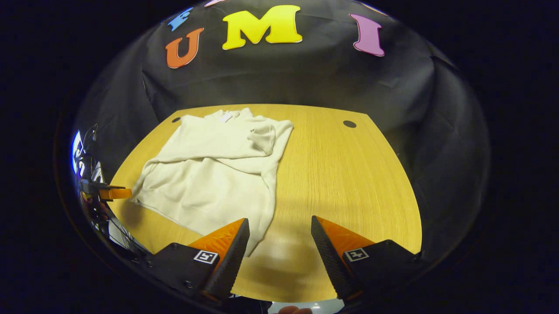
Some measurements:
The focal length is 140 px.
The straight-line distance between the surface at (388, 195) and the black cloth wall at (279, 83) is 0.637 meters.
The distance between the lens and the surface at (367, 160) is 0.348 meters.
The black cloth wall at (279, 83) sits 0.550 meters from the camera.
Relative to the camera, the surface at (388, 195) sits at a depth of 0.259 meters.
